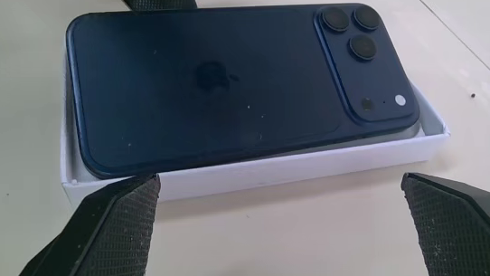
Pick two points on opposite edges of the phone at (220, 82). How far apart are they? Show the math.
True size ~ 16.7 cm
Edge pixels: (73, 98), (400, 63)
Size in pixels = sqrt((400 - 73)**2 + (98 - 63)**2) = 329 px
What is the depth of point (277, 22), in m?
0.188
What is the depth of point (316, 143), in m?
0.165
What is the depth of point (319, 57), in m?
0.185
